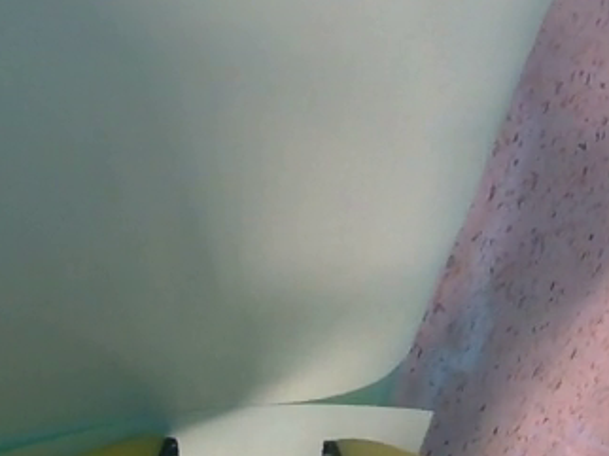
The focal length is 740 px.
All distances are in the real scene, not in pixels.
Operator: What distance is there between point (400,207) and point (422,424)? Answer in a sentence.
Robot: The Euclidean distance from point (400,207) to point (422,424) measures 6.0cm.
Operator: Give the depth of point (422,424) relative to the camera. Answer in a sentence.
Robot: Looking through the camera, point (422,424) is about 15.7cm away.
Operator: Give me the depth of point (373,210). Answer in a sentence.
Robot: As far as I can tell, point (373,210) is 11.2cm from the camera.
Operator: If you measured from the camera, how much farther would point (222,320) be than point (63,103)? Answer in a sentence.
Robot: The depth of point (222,320) exceeds that of point (63,103) by 2.9cm.
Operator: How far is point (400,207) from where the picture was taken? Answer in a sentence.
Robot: Point (400,207) sits 11.8cm from the camera.
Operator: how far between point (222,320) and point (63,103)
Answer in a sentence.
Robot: The distance separating point (222,320) and point (63,103) is roughly 3.9cm.
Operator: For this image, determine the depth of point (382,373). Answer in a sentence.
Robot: The range from the camera to point (382,373) is 13.4cm.
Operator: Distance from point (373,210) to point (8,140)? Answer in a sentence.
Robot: A straight line from point (8,140) to point (373,210) would be 6.2cm long.
